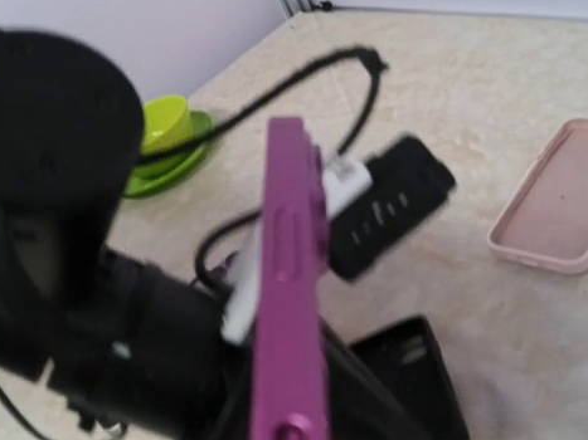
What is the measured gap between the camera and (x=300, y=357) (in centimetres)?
7.1

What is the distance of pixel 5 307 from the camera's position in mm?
175

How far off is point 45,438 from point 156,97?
54.2 cm

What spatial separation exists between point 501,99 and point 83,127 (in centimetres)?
47.8

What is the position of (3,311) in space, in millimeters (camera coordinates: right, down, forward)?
(-89, 28, 185)

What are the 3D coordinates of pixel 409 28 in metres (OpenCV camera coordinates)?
(0.139, -0.229, 0.745)

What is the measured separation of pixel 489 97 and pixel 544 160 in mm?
122

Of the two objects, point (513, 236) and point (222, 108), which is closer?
point (513, 236)

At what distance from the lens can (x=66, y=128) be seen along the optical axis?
0.150 meters

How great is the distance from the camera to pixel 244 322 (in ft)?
0.701

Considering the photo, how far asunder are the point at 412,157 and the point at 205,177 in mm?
477

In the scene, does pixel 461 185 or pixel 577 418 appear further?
pixel 461 185

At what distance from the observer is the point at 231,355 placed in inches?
8.45

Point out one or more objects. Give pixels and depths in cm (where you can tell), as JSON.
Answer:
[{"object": "green dish", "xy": [170, 142]}, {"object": "pink case", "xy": [574, 189], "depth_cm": 43.4}, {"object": "purple phone", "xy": [291, 335], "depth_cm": 7.4}]

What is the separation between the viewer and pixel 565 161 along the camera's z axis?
45.9cm

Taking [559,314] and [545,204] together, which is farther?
[545,204]

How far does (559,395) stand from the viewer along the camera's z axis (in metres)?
0.330

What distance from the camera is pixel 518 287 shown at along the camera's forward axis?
398 mm
